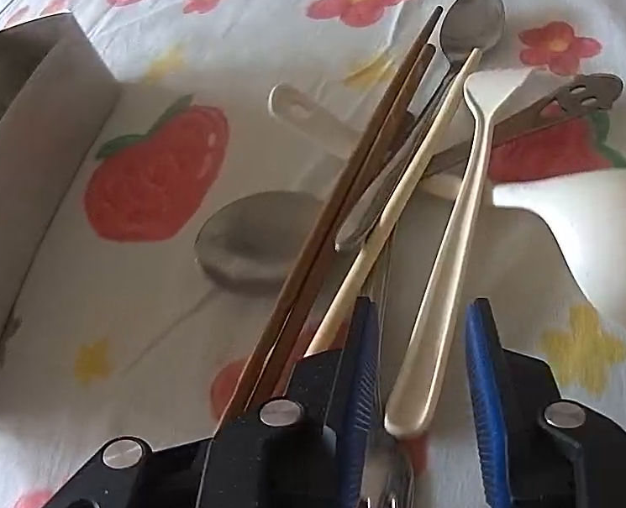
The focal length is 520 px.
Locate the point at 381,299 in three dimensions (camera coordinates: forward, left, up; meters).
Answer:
(0.158, -0.021, -0.014)

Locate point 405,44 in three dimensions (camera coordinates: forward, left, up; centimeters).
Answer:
(21.7, -4.0, 9.4)

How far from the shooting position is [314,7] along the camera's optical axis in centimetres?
25.5

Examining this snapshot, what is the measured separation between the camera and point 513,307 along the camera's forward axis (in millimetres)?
146

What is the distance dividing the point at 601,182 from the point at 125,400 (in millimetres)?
173

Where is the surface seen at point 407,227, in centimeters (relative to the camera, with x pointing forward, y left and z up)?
(17.1, -3.1, 0.9)

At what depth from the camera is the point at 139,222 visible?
0.705ft

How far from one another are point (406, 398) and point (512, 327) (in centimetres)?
3.7

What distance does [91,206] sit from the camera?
231 millimetres

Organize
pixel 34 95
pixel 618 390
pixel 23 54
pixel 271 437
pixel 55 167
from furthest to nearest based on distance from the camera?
1. pixel 23 54
2. pixel 55 167
3. pixel 34 95
4. pixel 618 390
5. pixel 271 437

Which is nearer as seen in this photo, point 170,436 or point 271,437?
point 271,437

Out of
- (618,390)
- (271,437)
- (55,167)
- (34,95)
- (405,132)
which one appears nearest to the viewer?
(271,437)

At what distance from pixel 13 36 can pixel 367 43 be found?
0.228 m

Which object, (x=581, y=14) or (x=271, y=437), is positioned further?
(x=581, y=14)

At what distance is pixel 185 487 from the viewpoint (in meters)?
0.075

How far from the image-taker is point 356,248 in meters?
0.164

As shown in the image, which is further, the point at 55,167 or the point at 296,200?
the point at 55,167

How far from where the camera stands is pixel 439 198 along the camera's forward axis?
171 mm

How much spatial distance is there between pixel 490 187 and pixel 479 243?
1.8cm

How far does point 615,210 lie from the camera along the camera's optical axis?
0.124 meters

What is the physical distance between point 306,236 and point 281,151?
45mm

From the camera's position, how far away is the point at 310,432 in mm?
82

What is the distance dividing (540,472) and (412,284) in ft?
0.316
